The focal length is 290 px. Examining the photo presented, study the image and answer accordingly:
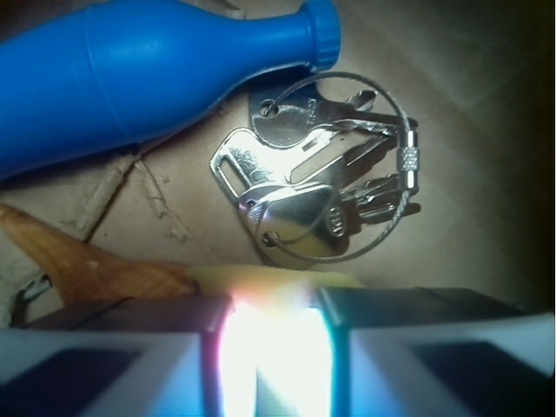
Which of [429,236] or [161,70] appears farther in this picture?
[429,236]

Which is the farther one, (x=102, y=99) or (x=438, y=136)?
(x=438, y=136)

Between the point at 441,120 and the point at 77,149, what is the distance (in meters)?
0.105

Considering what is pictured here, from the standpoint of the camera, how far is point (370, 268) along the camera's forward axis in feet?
0.298

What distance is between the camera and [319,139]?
0.087m

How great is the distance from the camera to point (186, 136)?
0.085 meters

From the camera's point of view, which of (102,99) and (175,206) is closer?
(102,99)

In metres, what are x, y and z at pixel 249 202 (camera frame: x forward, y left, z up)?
(0.087, 0.004, 0.003)

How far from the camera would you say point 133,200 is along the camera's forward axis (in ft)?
0.279

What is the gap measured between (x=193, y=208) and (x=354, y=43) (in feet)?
0.231

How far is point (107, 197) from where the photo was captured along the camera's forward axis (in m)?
0.084

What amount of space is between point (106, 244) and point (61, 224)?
0.050ft

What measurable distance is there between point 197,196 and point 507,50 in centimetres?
10.3

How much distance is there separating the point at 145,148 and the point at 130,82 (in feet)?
0.083

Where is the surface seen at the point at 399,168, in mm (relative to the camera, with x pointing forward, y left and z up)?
(89, -43, 14)

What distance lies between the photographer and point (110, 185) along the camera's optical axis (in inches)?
3.30

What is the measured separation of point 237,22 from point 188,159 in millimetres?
39

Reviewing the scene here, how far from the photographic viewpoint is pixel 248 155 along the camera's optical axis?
0.284 ft

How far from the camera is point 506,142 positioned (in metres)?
0.084

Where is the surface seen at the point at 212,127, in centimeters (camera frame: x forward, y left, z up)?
(8.6, 1.6, 2.6)

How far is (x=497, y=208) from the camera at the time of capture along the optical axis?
0.091 metres
